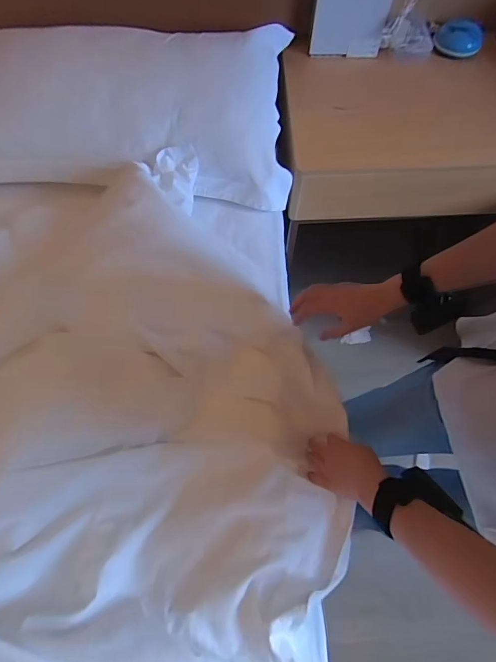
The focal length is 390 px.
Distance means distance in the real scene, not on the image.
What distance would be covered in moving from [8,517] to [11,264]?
1.222ft

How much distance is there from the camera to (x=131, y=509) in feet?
1.763

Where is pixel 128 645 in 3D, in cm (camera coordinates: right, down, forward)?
(-13.7, 35.2, 46.2)

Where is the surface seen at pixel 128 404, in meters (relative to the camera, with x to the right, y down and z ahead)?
(-0.173, 0.103, 0.569)

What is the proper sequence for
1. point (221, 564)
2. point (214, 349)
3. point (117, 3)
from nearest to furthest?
1. point (221, 564)
2. point (214, 349)
3. point (117, 3)

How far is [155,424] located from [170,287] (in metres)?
0.203

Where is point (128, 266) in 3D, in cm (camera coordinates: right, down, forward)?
(-18.2, -10.0, 58.5)

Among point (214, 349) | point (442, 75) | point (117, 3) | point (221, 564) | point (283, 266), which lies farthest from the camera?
point (117, 3)

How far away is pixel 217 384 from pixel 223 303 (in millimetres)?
125

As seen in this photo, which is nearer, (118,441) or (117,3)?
(118,441)

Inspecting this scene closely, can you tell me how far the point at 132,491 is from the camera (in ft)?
1.787

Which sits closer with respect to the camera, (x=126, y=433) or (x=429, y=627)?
(x=126, y=433)

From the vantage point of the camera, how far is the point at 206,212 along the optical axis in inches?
31.97

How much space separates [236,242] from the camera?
79.2cm

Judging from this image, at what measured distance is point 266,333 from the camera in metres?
0.625

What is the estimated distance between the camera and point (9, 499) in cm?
49.1

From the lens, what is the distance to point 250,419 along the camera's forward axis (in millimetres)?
611

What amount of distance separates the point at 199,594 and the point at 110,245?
1.602 ft

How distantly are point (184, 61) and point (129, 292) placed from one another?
543 millimetres

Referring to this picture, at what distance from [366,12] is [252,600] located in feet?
3.846

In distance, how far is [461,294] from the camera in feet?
1.624

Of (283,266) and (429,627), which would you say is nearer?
(283,266)

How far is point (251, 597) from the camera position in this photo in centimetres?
50.6
